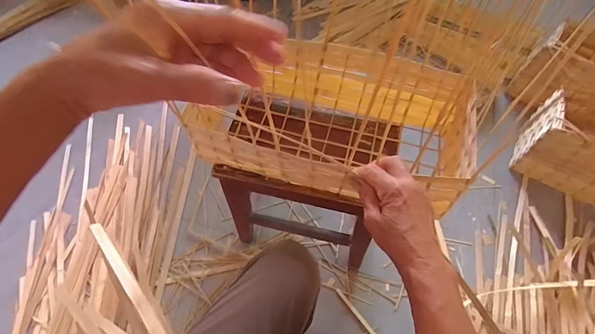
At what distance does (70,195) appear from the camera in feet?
3.32

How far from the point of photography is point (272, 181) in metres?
0.61

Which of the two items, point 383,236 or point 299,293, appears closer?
point 383,236

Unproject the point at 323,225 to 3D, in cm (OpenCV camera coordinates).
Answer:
(7.1, 16.5, 97.1)

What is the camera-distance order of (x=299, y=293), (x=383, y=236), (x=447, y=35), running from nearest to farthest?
(x=383, y=236) < (x=299, y=293) < (x=447, y=35)

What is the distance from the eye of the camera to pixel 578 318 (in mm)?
803

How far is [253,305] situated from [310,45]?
0.42 meters

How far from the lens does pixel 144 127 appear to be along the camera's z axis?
3.654 feet

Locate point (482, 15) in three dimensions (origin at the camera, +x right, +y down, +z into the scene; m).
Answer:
(0.648, -0.538, 1.232)

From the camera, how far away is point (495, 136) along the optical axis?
3.650 feet

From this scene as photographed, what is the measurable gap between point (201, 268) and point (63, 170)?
1.961 feet

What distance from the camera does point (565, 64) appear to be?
1.02 meters

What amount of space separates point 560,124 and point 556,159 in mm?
107

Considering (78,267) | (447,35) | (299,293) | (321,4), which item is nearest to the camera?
(299,293)

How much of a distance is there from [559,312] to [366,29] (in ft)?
3.58

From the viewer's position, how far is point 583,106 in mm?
1033

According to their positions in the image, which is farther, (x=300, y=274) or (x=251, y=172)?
(x=251, y=172)

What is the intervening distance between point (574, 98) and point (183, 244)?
1.20 meters

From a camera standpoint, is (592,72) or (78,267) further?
(592,72)

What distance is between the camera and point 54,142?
238 mm

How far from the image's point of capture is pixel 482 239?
0.93 meters

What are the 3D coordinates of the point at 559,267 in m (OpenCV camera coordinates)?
(0.613, 0.236, 0.847)

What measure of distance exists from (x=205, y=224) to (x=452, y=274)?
740 mm
